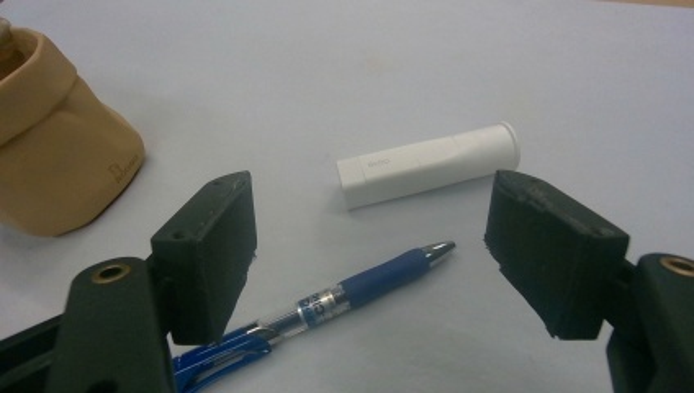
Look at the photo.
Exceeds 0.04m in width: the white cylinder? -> No
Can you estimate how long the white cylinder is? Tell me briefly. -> Somewhere around 0.086m.
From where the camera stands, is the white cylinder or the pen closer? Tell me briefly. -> Closer: the pen
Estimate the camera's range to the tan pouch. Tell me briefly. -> Close to 0.167m.
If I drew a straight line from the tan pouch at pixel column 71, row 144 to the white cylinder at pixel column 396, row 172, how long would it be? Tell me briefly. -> Around 0.155m.
